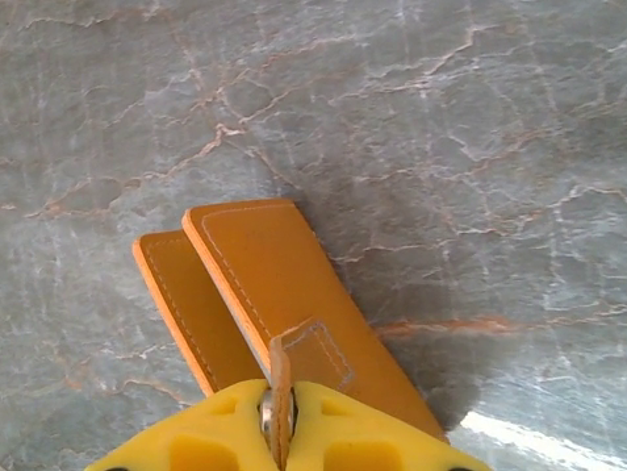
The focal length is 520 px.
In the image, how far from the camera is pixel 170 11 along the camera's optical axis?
22.0 cm

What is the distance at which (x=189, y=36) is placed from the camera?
21.7 centimetres

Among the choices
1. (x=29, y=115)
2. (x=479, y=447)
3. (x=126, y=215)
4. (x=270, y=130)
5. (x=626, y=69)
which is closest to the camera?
(x=626, y=69)

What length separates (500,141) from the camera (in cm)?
16.7

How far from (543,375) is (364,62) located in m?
0.122

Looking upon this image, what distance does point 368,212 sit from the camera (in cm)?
19.1

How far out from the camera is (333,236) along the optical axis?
0.653ft

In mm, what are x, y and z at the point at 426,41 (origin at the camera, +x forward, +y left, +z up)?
(172, -38, 65)

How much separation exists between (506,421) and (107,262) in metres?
0.197

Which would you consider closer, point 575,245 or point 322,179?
point 575,245

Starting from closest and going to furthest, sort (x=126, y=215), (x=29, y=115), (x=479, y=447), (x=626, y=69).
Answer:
(x=626, y=69), (x=479, y=447), (x=126, y=215), (x=29, y=115)

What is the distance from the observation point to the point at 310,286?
16.7 cm

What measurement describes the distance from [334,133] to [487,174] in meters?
0.057

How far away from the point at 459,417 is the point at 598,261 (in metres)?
0.072

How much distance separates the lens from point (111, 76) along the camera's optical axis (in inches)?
9.54

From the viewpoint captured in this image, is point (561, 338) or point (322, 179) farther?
point (322, 179)

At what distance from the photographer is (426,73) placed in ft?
0.571

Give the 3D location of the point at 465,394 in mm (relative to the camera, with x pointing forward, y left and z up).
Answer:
(184, -53, -55)

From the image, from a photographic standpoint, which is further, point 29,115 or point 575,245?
point 29,115

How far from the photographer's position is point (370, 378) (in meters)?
0.165

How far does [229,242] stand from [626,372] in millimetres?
125

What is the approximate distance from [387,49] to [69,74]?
0.172 meters

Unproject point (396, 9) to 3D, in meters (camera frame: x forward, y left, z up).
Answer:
(0.175, -0.028, 0.078)
